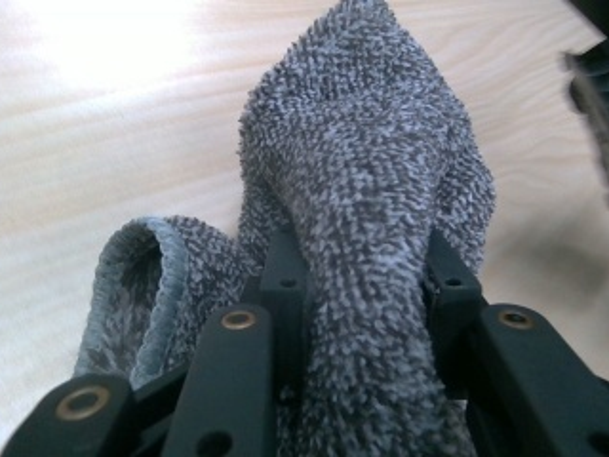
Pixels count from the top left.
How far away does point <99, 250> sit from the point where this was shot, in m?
0.139

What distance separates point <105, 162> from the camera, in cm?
15.5

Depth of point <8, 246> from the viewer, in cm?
13.0

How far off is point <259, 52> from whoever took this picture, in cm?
21.2

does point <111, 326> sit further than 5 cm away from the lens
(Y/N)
Y

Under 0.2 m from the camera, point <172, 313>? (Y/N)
Y

